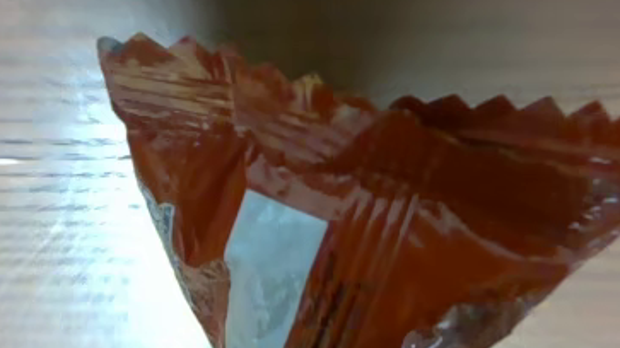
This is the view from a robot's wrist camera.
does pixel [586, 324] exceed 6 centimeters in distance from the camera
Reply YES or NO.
YES

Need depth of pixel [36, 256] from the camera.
11.2 centimeters

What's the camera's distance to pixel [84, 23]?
9.0 centimeters

